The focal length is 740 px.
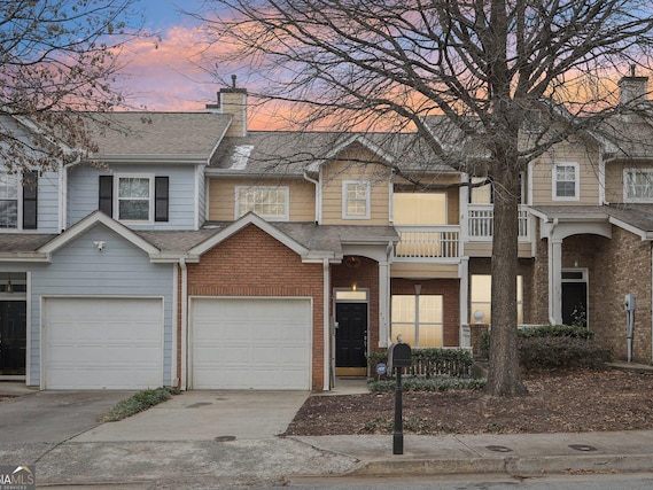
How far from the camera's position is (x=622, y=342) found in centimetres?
1961

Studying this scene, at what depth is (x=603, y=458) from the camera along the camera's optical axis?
30.1 ft

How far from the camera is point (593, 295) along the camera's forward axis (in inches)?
854

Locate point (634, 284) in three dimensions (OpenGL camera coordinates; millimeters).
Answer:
(7991, -1014, -19219)

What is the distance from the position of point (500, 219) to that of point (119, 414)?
7.57m

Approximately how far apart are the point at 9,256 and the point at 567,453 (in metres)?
13.2

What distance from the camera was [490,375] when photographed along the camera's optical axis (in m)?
13.4

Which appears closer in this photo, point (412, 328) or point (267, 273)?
point (267, 273)

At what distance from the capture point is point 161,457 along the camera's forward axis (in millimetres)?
9673

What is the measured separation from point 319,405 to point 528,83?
705cm

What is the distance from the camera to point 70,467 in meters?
9.24

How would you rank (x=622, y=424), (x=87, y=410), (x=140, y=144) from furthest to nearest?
(x=140, y=144) > (x=87, y=410) > (x=622, y=424)

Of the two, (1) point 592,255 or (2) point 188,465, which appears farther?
(1) point 592,255

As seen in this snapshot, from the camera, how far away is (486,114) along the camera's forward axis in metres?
12.3

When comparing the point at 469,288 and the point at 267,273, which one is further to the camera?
the point at 469,288

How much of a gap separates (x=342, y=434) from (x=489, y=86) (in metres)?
6.54

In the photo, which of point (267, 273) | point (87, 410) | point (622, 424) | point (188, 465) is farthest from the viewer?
point (267, 273)

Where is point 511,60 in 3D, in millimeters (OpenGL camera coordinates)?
(3139, 3138, -12574)

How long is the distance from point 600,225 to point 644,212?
4.29 ft

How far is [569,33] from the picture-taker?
479 inches

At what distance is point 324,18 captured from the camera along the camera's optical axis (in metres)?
12.7

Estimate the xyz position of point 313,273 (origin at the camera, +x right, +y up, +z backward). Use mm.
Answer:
(-297, -677, -17486)

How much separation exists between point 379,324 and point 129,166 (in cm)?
804
